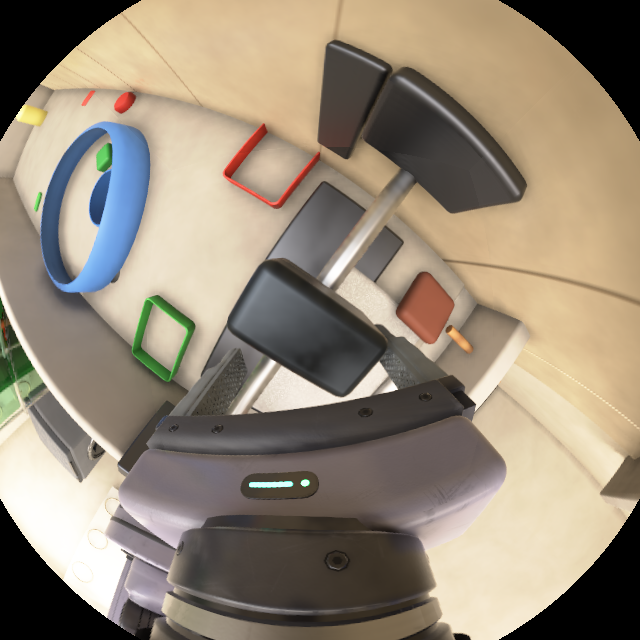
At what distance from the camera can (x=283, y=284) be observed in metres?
0.110

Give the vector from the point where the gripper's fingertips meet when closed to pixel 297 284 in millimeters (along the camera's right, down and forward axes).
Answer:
(0, -43, -73)

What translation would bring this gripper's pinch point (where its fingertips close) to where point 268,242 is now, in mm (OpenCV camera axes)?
(-62, -137, 115)

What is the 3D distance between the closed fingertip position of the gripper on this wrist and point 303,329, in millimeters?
70

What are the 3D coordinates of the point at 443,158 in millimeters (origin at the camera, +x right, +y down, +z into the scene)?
(81, -107, 102)

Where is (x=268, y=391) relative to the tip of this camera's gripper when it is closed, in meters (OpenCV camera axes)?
(-0.070, 0.088, 0.149)

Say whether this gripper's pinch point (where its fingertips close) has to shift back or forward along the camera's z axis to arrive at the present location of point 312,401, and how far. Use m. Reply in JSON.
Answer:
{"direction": "forward", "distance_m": 0.173}

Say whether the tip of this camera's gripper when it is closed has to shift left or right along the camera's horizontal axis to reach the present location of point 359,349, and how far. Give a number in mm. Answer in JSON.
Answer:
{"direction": "right", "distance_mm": 34}

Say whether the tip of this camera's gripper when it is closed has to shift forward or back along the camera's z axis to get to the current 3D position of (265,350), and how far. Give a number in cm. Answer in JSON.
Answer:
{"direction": "back", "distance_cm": 6.4}

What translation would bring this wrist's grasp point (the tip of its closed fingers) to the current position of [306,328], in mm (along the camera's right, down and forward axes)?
(4, -21, -67)

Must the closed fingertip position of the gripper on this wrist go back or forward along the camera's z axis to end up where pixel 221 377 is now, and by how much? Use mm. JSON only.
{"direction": "back", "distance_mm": 49}

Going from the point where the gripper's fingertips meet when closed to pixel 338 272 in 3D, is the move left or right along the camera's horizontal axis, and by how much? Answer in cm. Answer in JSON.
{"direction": "right", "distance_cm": 2.6}

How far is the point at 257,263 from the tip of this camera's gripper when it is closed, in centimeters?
18.2

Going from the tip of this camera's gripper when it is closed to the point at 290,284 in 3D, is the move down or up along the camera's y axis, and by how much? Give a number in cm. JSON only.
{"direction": "up", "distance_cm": 4.3}

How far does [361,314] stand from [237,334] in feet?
0.272

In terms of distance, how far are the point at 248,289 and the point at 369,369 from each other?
82 millimetres

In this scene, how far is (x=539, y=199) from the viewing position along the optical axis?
0.076m

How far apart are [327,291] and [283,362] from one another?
51 millimetres

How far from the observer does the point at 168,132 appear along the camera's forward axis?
0.223 metres

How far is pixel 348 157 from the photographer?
201 millimetres
